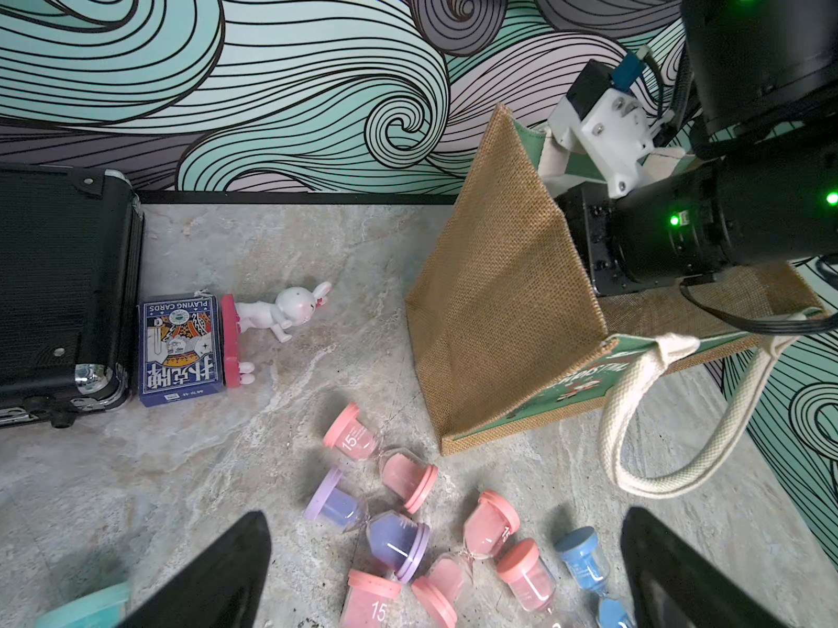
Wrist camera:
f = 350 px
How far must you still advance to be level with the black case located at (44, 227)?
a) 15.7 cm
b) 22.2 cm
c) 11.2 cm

b)

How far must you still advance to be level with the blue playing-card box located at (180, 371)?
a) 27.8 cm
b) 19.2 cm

b)

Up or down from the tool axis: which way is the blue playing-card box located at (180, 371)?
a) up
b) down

b)

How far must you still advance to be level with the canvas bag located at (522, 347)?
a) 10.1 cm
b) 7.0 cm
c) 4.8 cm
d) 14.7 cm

d)

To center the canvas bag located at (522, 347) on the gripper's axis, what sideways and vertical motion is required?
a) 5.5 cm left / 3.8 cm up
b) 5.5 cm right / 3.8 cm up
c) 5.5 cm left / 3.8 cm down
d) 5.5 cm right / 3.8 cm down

d)

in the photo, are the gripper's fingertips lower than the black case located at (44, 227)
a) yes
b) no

a)

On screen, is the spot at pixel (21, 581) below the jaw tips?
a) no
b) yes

b)

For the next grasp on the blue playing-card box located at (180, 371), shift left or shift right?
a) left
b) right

a)

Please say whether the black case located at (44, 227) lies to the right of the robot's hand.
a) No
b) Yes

a)

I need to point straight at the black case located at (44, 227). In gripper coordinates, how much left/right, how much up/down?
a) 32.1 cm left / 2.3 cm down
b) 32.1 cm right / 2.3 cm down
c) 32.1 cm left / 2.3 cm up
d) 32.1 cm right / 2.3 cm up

c)

